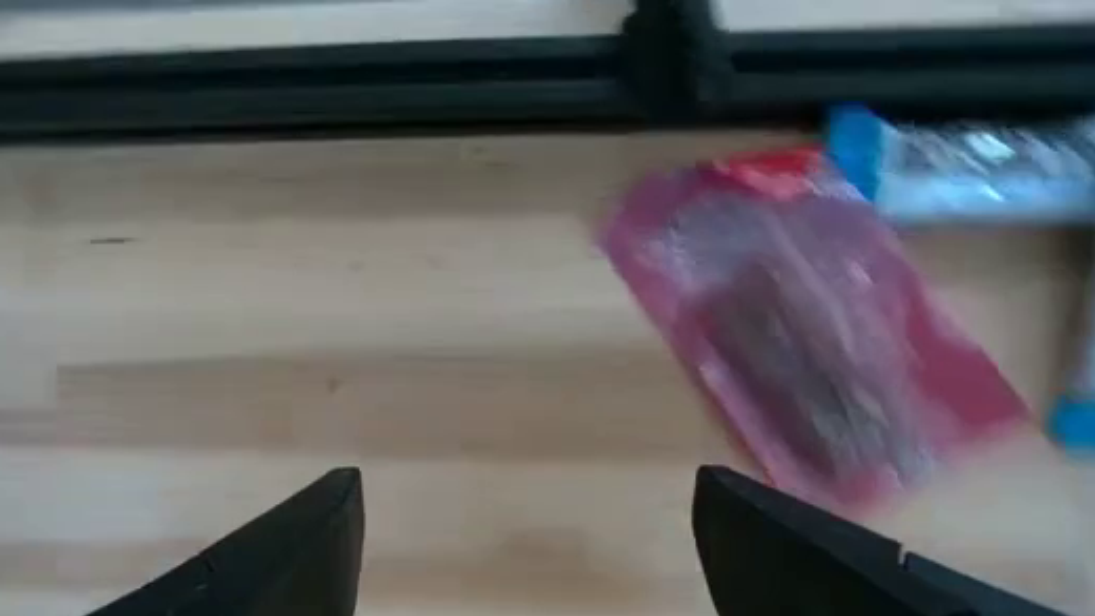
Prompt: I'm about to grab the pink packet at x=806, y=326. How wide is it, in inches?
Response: Approx. 2.5 in.

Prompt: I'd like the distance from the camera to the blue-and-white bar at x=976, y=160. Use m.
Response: Approx. 0.181 m.

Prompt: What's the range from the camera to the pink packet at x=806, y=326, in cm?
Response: Approx. 18.8 cm.

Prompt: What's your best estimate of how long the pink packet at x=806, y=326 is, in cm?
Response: Approx. 11.0 cm.

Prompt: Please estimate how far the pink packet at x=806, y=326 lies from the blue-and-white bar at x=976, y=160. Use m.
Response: Approx. 0.062 m.

